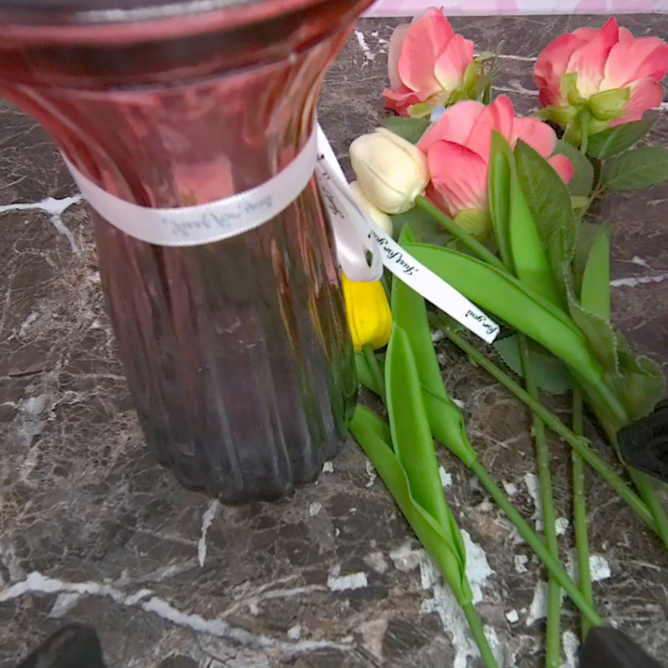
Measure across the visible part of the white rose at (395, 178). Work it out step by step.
Physical span ~ 4.2 cm
Endpoints: (375, 132), (408, 209)
Apparent span = sqrt((408 - 375)**2 + (209 - 132)**2) = 84 px
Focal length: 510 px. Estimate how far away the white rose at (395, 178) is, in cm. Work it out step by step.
Depth = focal length * physical span / apparent span = 510 * 4.2 / 84 = 25.5 cm
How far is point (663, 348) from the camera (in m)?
0.300
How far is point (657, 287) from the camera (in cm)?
32.1
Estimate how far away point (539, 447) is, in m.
0.262
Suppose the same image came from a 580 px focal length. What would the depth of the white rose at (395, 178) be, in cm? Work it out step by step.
Depth = focal length * physical span / apparent span = 580 * 4.2 / 84 = 29.0 cm
